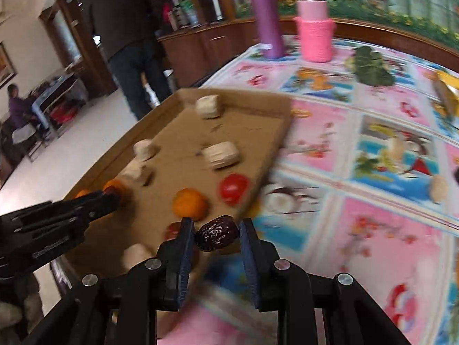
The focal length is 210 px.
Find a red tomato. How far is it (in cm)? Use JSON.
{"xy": [231, 188], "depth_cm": 18.9}
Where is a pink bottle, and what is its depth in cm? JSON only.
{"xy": [316, 29], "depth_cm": 33.5}
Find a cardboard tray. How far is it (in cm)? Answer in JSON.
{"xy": [254, 120], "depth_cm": 28.9}
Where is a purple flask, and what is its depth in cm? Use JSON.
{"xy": [270, 15], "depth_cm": 38.1}
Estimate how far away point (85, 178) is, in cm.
25.2
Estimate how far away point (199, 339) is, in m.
0.12
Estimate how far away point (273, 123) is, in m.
0.28
